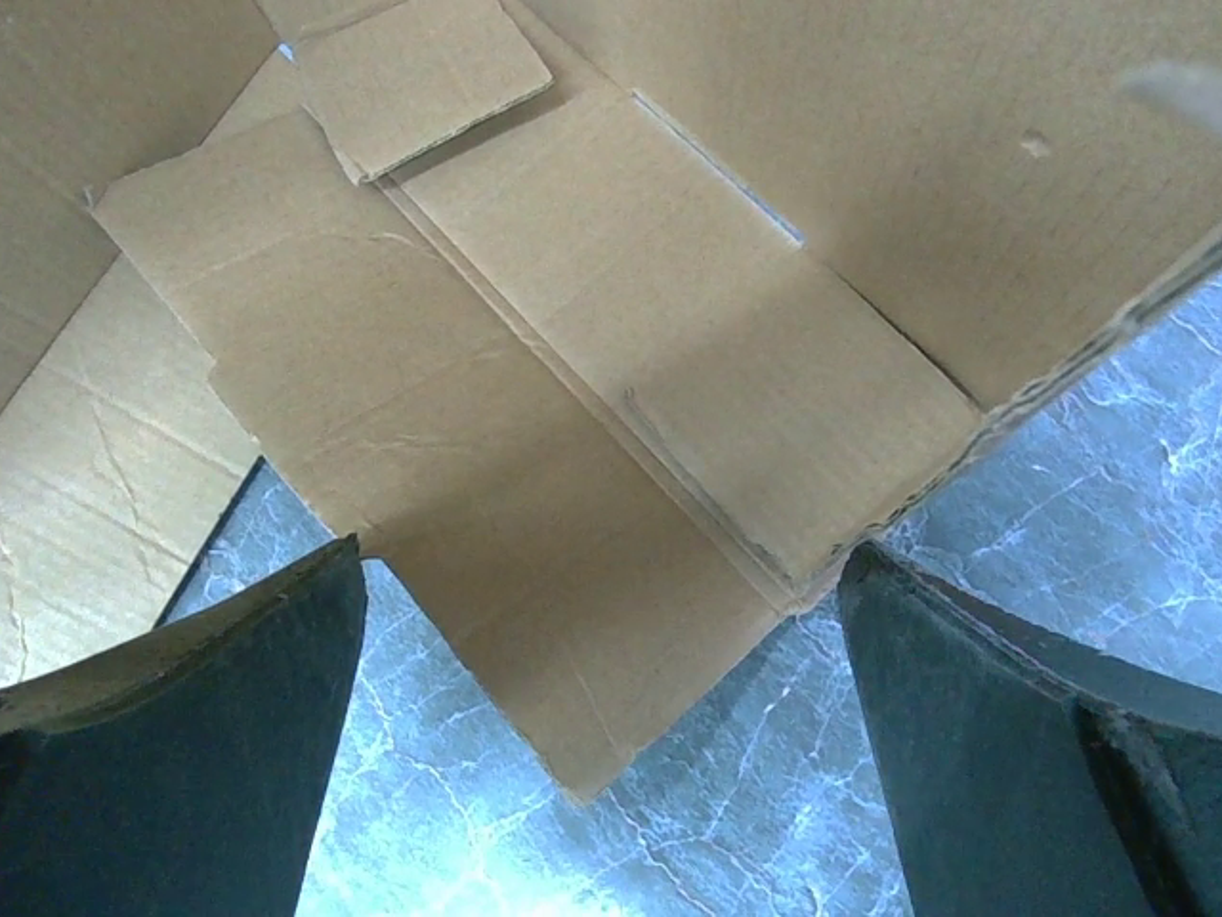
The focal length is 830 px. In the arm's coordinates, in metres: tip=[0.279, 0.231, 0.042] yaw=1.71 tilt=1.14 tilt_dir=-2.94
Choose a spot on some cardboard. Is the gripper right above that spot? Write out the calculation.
Cardboard: pixel (430, 65)
Spot straight below the gripper: (610, 563)
Error right in the picture ≈ -0.039 m
Error up in the picture ≈ 0.110 m
Picture right, in the arm's axes = (cos(yaw), sin(yaw)) = (cos(1.71), sin(1.71)) = (-0.139, 0.990)
Picture up, in the arm's axes = (-sin(yaw), cos(yaw)) = (-0.990, -0.139)
Move = error right × picture right + error up × picture up = -0.039 × (-0.139, 0.990) + 0.110 × (-0.990, -0.139) = (-0.103, -0.054) m
New position = tip + move = (0.279, 0.231) + (-0.103, -0.054) = (0.176, 0.177) m
Length of the move = √((-0.103)² + (-0.054)²) = 0.116 m
Lined up (within 0.02 m)? 0.116 ≥ 0.02, so no
